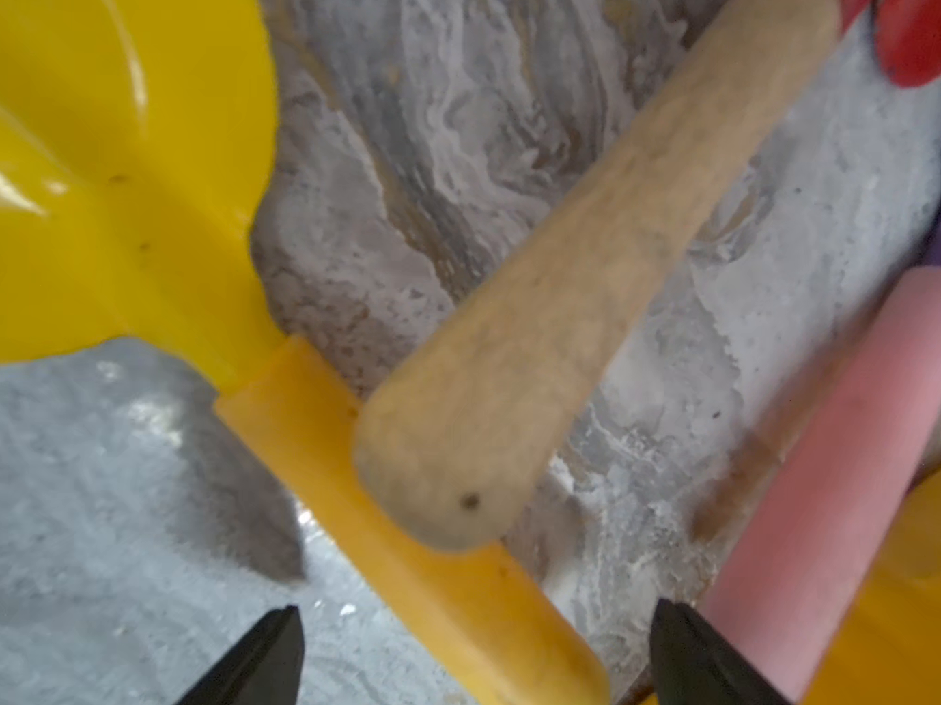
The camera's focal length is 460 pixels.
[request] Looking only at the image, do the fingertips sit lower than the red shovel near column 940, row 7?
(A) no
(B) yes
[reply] (B)
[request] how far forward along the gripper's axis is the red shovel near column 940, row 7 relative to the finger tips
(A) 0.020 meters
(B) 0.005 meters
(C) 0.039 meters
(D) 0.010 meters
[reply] (C)
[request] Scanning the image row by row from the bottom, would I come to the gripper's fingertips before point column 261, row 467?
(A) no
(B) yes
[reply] (B)
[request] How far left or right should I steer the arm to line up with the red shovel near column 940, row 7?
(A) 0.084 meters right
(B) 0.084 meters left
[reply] (A)
